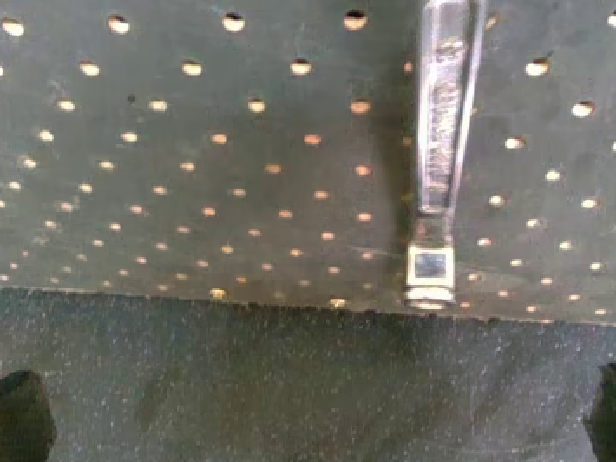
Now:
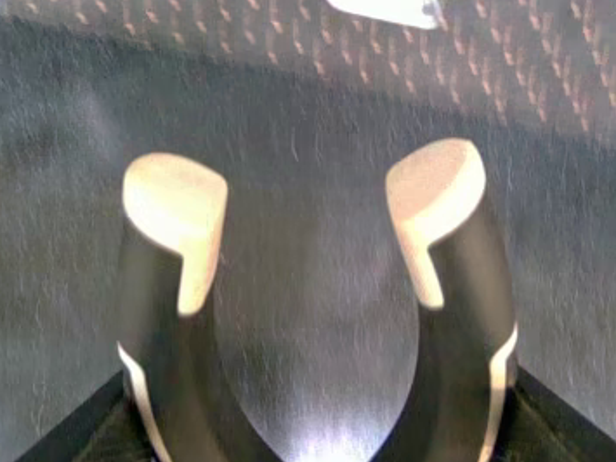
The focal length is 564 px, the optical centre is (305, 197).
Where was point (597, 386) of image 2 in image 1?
out of view
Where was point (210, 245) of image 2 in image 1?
moved
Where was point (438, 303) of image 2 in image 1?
moved
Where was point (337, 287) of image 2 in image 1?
out of view
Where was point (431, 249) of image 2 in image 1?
moved
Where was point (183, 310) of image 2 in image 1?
moved
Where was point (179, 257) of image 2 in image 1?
moved
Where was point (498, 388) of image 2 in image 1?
on the gripper
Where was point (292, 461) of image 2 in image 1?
out of view
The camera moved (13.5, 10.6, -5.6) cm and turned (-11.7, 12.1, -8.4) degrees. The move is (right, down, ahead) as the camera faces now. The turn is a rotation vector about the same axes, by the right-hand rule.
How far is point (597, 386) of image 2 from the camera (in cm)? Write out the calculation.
In image 1: out of view, so can't triangulate
Depth ≈ 28.9 cm
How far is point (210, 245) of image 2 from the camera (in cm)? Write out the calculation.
In image 1: it moved, so can't triangulate
Depth ≈ 7.8 cm
